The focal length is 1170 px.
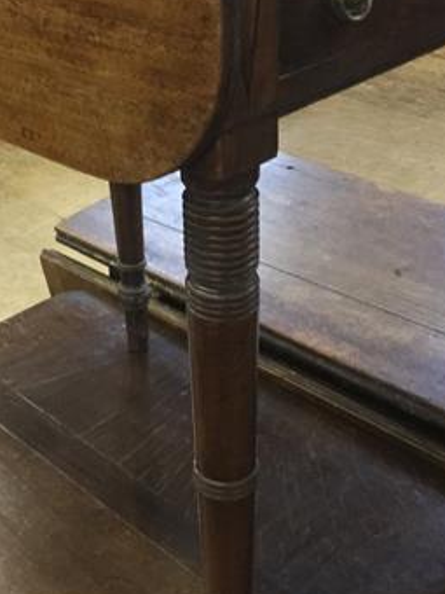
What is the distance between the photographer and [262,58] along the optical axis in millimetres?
619

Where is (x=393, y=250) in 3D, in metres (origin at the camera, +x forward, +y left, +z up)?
(1.58, -0.23, 0.06)

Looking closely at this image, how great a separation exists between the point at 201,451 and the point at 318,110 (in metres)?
2.74

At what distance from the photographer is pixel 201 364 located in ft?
2.33

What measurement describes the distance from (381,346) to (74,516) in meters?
0.41

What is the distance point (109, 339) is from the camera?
1.41 m

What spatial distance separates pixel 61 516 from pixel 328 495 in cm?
25

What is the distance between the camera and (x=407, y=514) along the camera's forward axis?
43.9 inches

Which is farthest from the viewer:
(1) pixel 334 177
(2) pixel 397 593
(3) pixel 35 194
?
(3) pixel 35 194

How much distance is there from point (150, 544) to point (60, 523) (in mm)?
93

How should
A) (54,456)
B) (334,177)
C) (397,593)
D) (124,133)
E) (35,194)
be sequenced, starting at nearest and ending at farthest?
(124,133) → (397,593) → (54,456) → (334,177) → (35,194)

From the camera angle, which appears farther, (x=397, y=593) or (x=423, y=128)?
(x=423, y=128)

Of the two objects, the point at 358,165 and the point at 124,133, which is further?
the point at 358,165

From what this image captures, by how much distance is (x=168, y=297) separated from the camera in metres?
1.48

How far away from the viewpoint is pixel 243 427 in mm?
734

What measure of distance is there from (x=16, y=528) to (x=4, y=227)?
1.72 metres

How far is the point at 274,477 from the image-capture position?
3.80 feet

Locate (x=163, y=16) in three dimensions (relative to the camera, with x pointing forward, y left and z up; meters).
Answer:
(0.60, 0.03, 0.15)

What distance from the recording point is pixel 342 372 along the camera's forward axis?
1280mm

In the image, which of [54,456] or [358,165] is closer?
[54,456]

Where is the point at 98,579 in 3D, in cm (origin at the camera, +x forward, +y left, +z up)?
(104, 11, -24)

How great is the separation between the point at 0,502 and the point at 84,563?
5.0 inches

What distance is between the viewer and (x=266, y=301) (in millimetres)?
1416
